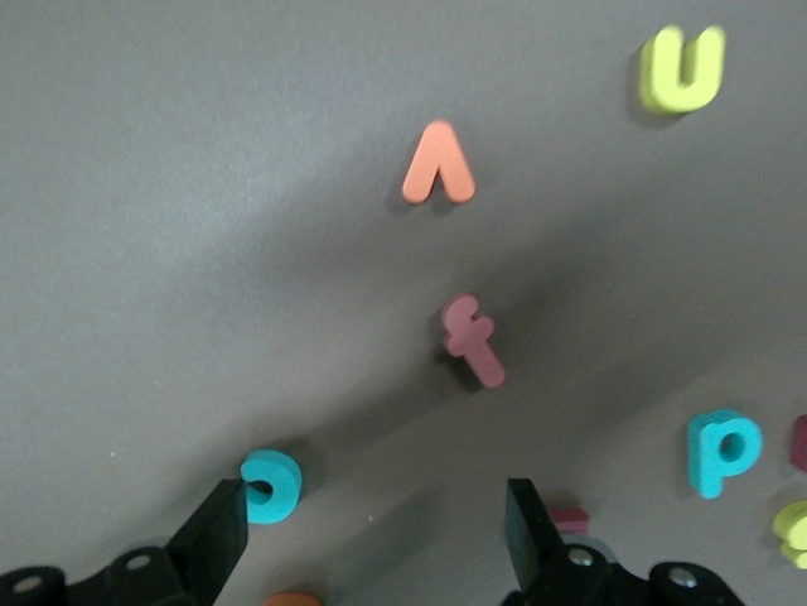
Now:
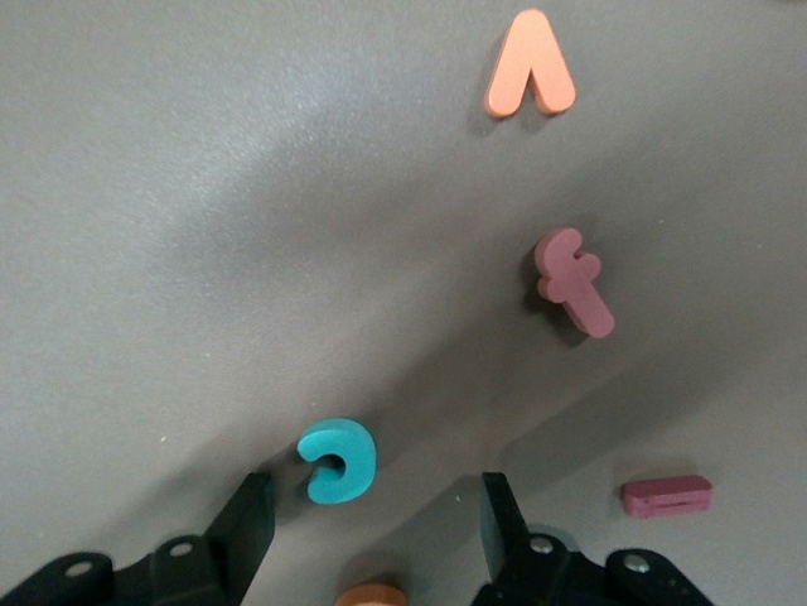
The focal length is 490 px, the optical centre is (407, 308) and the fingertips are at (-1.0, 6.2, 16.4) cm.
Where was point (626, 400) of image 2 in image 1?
[517, 441]
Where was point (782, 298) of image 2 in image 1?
[653, 360]
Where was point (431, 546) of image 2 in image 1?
[346, 560]
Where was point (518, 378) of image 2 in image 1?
[426, 418]
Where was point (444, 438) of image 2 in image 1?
[362, 467]
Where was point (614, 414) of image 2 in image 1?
[507, 452]
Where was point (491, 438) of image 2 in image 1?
[403, 469]
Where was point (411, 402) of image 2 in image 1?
[335, 436]
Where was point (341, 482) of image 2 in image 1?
[268, 505]
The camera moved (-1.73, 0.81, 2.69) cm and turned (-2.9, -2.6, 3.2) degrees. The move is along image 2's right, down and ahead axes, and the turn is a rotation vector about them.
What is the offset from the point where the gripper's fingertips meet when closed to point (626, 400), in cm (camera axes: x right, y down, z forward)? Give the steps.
Match in image 1: (517, 441)
Lens distortion: small
Without the rotation = (517, 441) rotated by (2.9, 2.6, -3.2) degrees = (546, 409)
Parallax in x = 546 - 626 = -80 px
Pixels from centre = 546 - 407 = 139 px
Depth = (focal length * move right - pixels from centre * move ahead) / parallax = (490 * (-1.73) - 139 * 2.69) / (-80) = (-847.7 - 373.91) / (-80) = -1221.61 / (-80) = 15.3 cm
Right of the camera = (x - centre x) * depth / focal length = (626 - 407) * 15.3 / 490 = 6.8 cm
Down from the camera = (y - centre y) * depth / focal length = (400 - 308) * 15.3 / 490 = 2.9 cm
From the fingertips = (right, down, depth) - fingertips = (6.8, 2.9, 15.3) - (-1.0, 6.2, 16.4) = (7.8, -3.3, -1.1) cm
Is that point where the fingertips would close? no
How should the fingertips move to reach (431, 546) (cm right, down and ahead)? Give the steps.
Match in image 1: (346, 560)
Lens distortion: small
Without the rotation = (346, 560) rotated by (2.9, 2.6, -3.2) degrees = (383, 531)
Parallax in x = 383 - 431 = -48 px
Pixels from centre = 383 - 407 = -24 px
Depth = (focal length * move right - pixels from centre * move ahead) / parallax = (490 * (-1.73) - (-24) * 2.69) / (-48) = (-847.7 - (-64.56)) / (-48) = -783.14 / (-48) = 16.3 cm
Right of the camera = (x - centre x) * depth / focal length = (431 - 407) * 16.3 / 490 = 0.8 cm
Down from the camera = (y - centre y) * depth / focal length = (546 - 308) * 16.3 / 490 = 7.9 cm
From the fingertips = (right, down, depth) - fingertips = (0.8, 7.9, 16.3) - (-1.0, 6.2, 16.4) = (1.8, 1.7, -0.1) cm
Is that point where the fingertips would close? maybe
